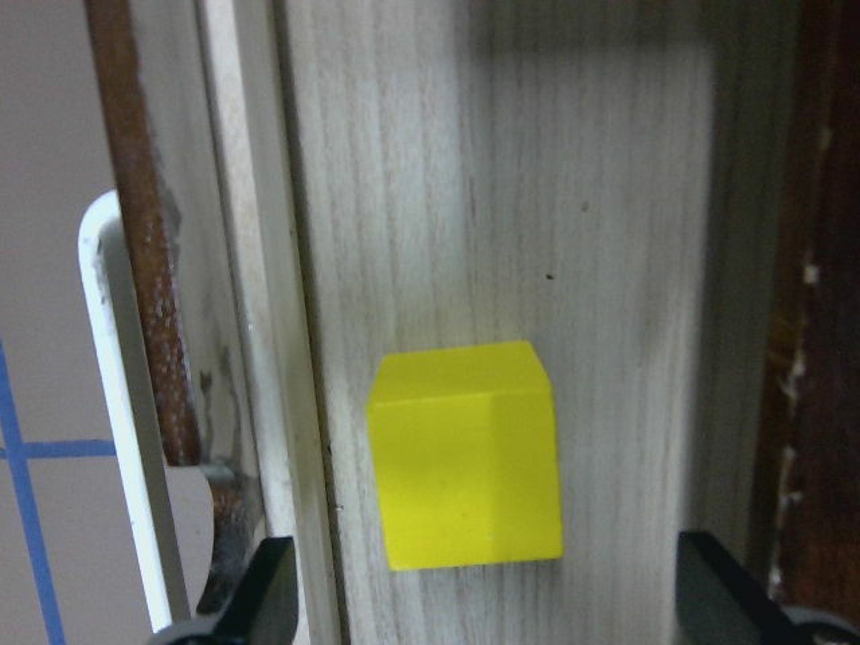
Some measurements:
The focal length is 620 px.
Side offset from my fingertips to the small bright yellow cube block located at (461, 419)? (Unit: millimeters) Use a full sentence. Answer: The horizontal offset in the image from the tool tip to the small bright yellow cube block located at (461, 419) is 5 mm left.
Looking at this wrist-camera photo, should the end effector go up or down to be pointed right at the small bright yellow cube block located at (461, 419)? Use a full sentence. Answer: To point right at the small bright yellow cube block located at (461, 419), the image-frame shift for the gripper is up.
